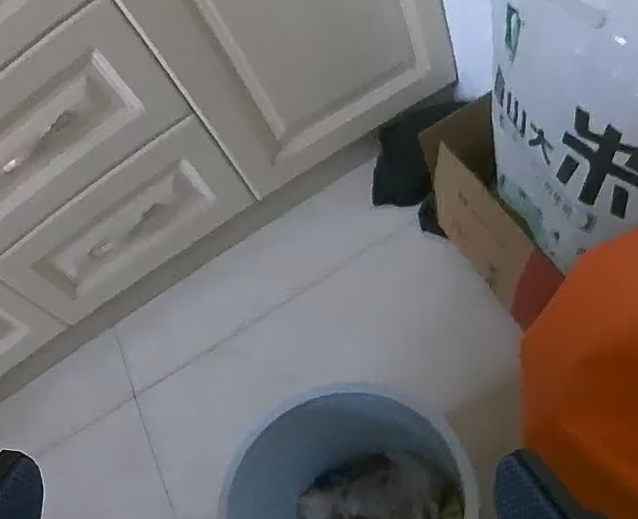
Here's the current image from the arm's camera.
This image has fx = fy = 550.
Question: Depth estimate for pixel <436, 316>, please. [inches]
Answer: Around 32.1 in.

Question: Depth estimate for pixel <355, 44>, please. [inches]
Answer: Around 30.8 in.

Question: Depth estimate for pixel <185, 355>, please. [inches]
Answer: Around 35.9 in.

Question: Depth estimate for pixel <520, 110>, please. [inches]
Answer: Around 20.3 in.

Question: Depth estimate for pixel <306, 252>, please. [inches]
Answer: Around 37.2 in.

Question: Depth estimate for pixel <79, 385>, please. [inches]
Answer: Around 37.4 in.

